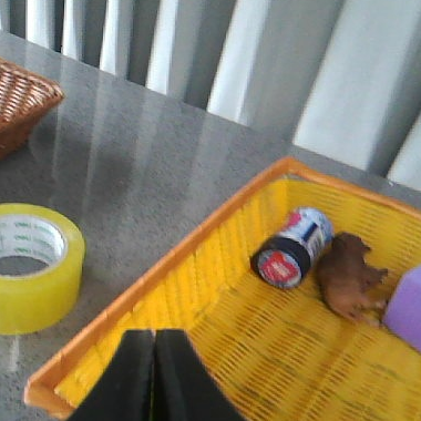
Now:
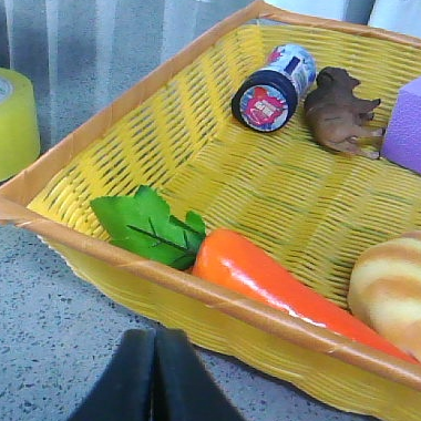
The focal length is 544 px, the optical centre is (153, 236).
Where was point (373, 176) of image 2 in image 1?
[372, 346]
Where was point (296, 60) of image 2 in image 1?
[314, 226]
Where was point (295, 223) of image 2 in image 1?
[293, 390]
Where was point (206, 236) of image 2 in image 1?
hidden
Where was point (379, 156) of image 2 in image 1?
[380, 325]
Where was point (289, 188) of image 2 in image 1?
[293, 351]
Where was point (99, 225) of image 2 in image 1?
hidden
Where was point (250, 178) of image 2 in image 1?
[259, 336]
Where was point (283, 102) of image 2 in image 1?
[296, 267]
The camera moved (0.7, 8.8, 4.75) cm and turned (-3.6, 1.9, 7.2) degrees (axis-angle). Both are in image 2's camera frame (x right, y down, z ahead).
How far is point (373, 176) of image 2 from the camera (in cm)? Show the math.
Same point in image 1: (372, 346)
Lens distortion: small
With the camera's turn undone = (372, 346) rotated by (3.6, -1.9, -7.2) degrees = (359, 283)
Parallax in y = 283 − 176 = 107 px
Pixels from centre = 283 − 236 = 47 px
Depth = (focal length × move down − pixels from centre × move ahead) ÷ parallax = (544 × 8.8 − 47 × 4.75) ÷ 107 = (4787.2 − 223.25) ÷ 107 = 4563.95 ÷ 107 = 42.7 cm
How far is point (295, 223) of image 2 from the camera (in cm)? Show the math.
Same point in image 1: (293, 390)
Lens distortion: small
With the camera's turn undone = (293, 390) rotated by (3.6, -1.9, -7.2) degrees = (288, 336)
Parallax in y = 336 − 223 = 113 px
Pixels from centre = 336 − 236 = 100 px
Depth = (focal length × move down − pixels from centre × move ahead) ÷ parallax = (544 × 8.8 − 100 × 4.75) ÷ 113 = (4787.2 − 475) ÷ 113 = 4312.2 ÷ 113 = 38.2 cm
